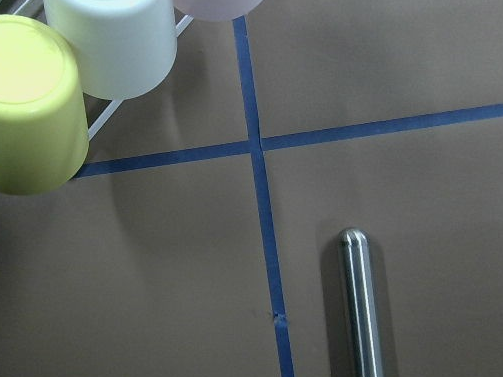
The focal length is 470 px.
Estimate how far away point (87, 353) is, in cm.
36.4
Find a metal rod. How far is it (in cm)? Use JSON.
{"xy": [353, 242], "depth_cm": 33.6}
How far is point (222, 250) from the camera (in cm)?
35.7
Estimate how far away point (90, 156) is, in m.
0.36
